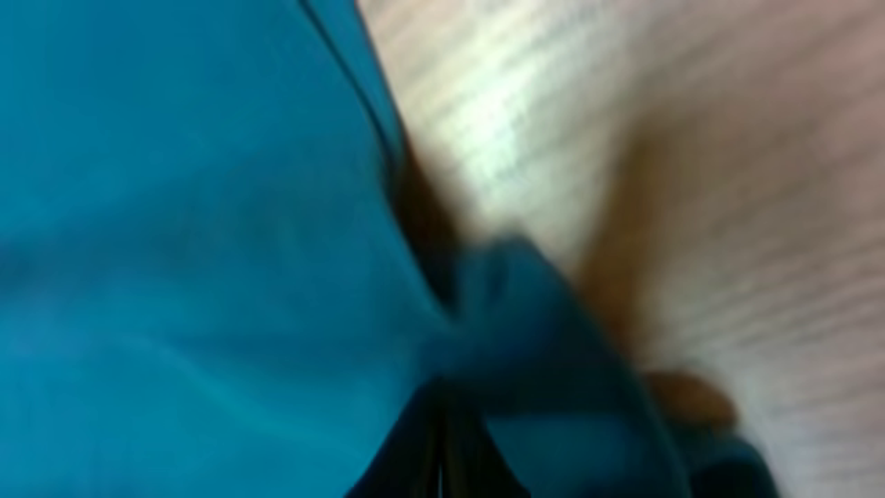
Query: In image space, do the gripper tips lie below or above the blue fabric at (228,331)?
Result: below
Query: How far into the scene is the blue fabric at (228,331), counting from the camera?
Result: 5.3 in
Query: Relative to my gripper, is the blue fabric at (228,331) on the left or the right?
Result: left
